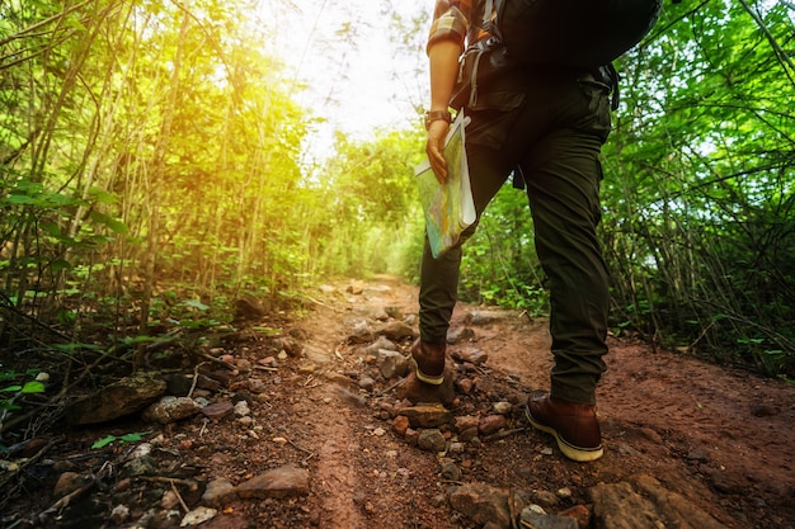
Relative to the camera, the green cargo pants near (556, 212) is deeper than the small stone near (277, 483) by 229 millimeters.
Of the spot at pixel (424, 385) and the hiking boot near (567, 425), the one with the larger depth is the spot at pixel (424, 385).
The range from the camera to the rock near (117, 400) is 1079 millimeters.
